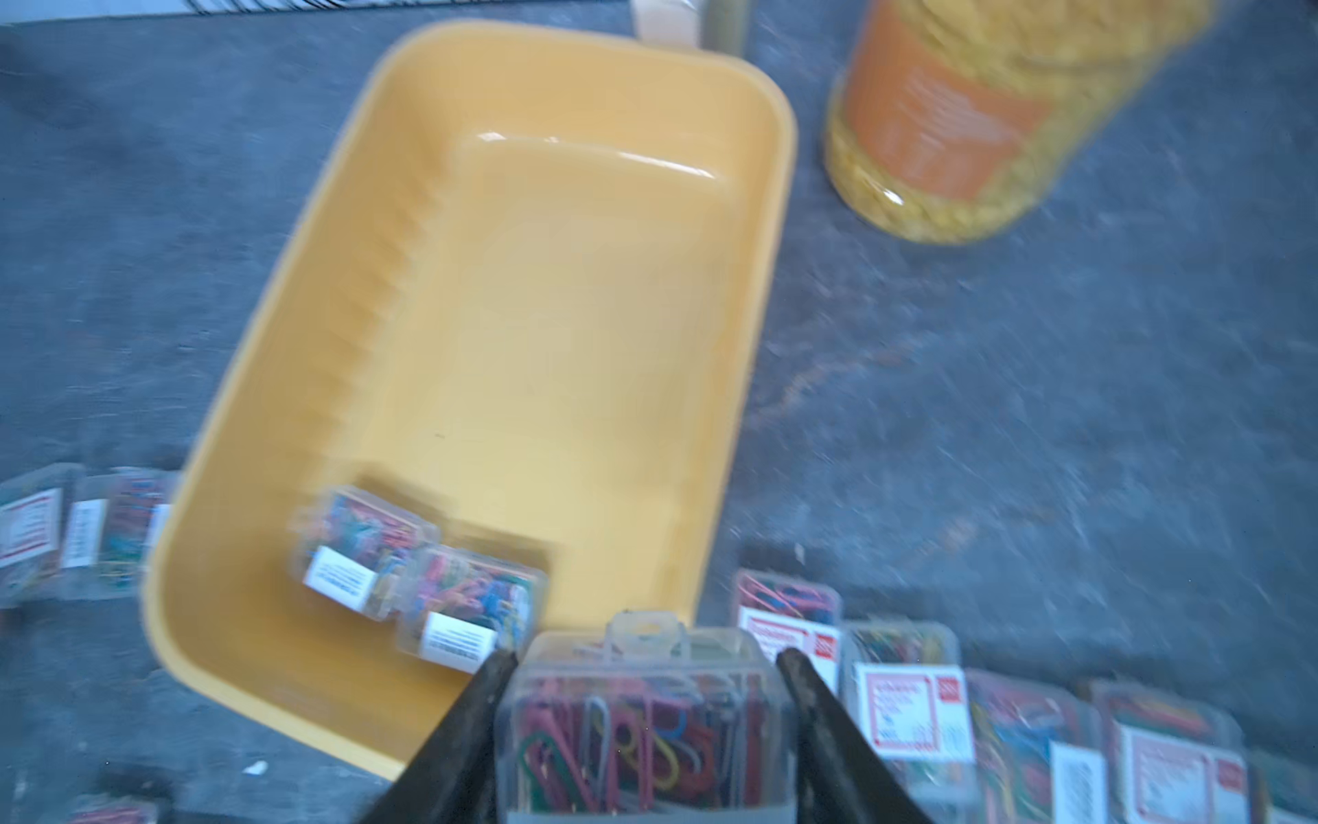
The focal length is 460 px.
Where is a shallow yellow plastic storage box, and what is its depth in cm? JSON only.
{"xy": [542, 320], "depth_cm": 29.9}
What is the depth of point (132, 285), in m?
0.343
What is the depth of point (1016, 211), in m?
0.265
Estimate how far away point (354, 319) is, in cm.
28.7
